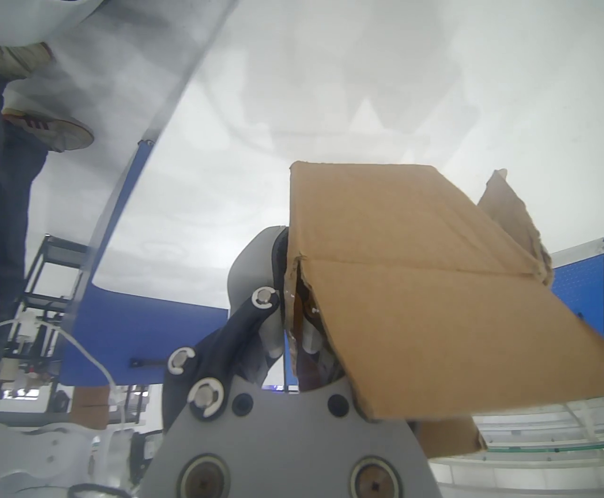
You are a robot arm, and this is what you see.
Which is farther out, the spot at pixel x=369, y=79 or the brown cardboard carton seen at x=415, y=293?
the spot at pixel x=369, y=79
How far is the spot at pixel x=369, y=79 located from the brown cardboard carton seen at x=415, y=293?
13.3 centimetres
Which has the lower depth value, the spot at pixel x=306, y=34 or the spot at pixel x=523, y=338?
the spot at pixel x=523, y=338
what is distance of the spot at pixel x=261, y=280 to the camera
11.7 centimetres
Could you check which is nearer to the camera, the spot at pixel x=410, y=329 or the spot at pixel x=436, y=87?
the spot at pixel x=410, y=329
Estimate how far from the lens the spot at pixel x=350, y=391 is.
6.2 centimetres
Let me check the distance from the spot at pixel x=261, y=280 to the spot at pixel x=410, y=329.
7.2 centimetres
